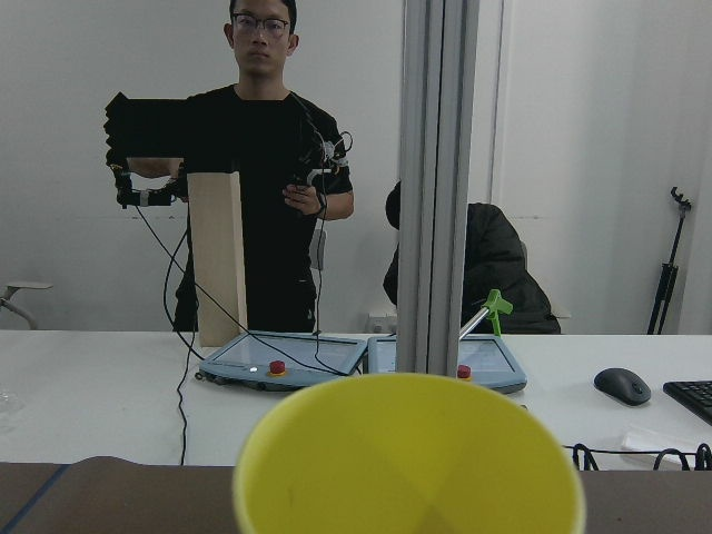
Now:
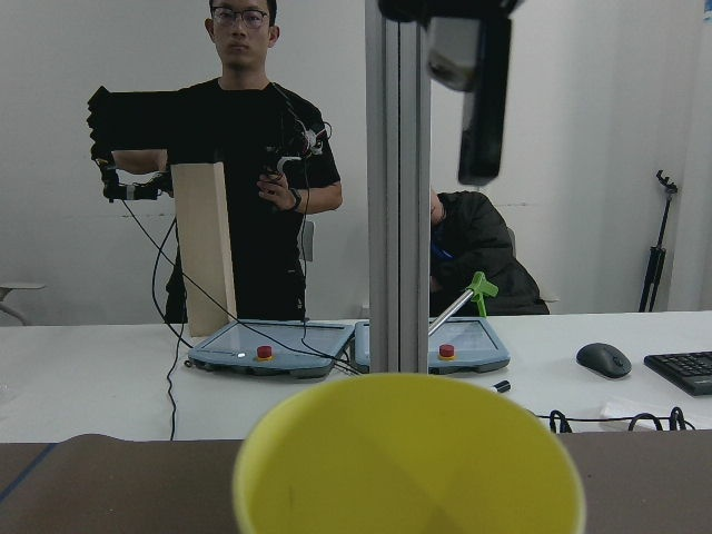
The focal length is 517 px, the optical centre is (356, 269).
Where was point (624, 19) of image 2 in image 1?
[643, 34]
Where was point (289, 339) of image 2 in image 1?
[302, 354]
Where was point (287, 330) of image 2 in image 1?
[299, 344]
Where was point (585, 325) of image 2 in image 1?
[603, 348]
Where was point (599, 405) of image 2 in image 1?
[619, 434]
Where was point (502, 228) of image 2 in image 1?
[514, 241]
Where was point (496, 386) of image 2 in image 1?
hidden
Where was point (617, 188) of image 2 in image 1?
[631, 204]
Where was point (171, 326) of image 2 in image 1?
[181, 335]
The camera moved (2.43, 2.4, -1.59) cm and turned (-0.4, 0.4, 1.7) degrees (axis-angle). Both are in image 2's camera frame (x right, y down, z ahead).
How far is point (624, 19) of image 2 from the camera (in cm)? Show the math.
Match in image 1: (643, 34)
Lens distortion: small
With the camera's turn undone = (643, 34) rotated by (0.4, -0.4, -1.7) degrees = (632, 22)
Parallax in x = 632 − 624 = 8 px, too small to triangulate
Depth by eye ≈ 229.6 cm
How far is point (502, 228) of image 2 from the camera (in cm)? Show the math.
Match in image 1: (514, 241)
Lens distortion: small
With the camera's turn undone = (514, 241) rotated by (0.4, -0.4, -1.7) degrees = (509, 233)
Parallax in x = 509 − 502 = 7 px, too small to triangulate
Depth by eye ≈ 181.3 cm
